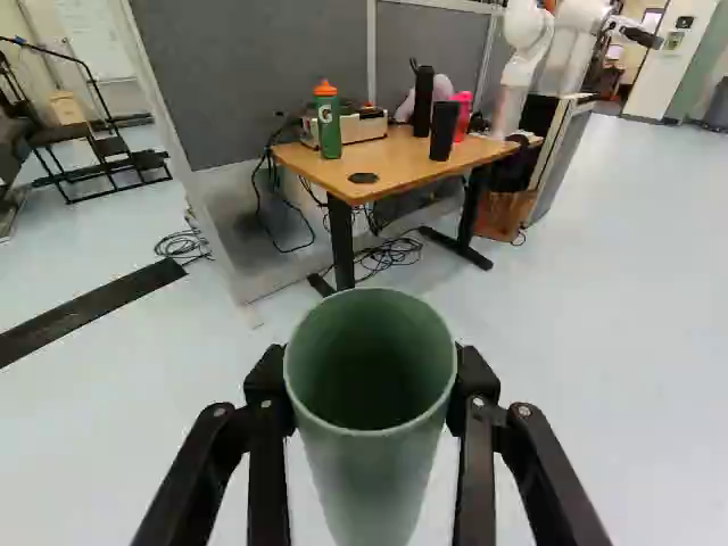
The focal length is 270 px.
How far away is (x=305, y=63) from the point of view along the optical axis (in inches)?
40.30

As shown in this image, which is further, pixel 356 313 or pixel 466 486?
pixel 356 313

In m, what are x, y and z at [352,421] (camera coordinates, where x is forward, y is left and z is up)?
(0.196, 0.016, -0.099)

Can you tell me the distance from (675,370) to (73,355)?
249.7 centimetres

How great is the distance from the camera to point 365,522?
142 mm

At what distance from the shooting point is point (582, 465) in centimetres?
84.5

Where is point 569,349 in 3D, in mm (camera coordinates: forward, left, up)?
(1172, -844, -283)

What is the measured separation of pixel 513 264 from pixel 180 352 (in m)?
1.76

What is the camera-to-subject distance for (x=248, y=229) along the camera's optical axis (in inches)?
48.49

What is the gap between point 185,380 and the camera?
3.302 feet

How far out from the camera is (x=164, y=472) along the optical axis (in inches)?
31.24

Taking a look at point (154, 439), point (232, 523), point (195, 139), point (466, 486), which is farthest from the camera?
point (195, 139)

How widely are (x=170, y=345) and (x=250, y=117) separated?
96.9 centimetres

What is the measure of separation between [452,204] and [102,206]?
9.114 feet

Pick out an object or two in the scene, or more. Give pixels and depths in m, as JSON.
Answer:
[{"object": "orange cap", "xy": [325, 89], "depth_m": 0.824}, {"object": "black tumbler", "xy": [445, 130], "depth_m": 0.883}, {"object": "grey partition", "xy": [250, 81], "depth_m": 0.949}, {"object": "wooden tabletop", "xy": [399, 163], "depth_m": 0.930}, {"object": "green cup", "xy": [369, 477], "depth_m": 0.115}]

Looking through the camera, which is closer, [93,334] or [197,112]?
[197,112]

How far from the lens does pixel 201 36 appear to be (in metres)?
0.81

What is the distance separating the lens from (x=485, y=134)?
1.20 m
